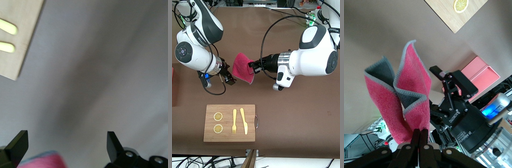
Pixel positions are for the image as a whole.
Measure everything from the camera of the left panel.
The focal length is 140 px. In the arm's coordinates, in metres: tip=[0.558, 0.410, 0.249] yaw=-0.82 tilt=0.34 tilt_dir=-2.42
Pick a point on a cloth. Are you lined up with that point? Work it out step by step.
Cloth: pixel (43, 161)
Going straight down, the gripper lands at: (73, 66)
Gap right in the image ≈ -0.038 m
Gap up in the image ≈ -0.058 m
Image right, in the arm's axes = (cos(yaw), sin(yaw)) = (cos(-0.82), sin(-0.82)) = (0.682, -0.731)
Image up, in the arm's axes = (-sin(yaw), cos(yaw)) = (0.731, 0.682)
Move = gap right × image right + gap up × image up = -0.038 × (0.682, -0.731) + (-0.058) × (0.731, 0.682) = (-0.068, -0.012) m
New position = tip + move = (0.558, 0.410) + (-0.068, -0.012) = (0.490, 0.398) m
Length of the move = √((-0.068)² + (-0.012)²) = 0.069 m
Lined up (within 0.02 m)? 0.069 ≥ 0.02, so no
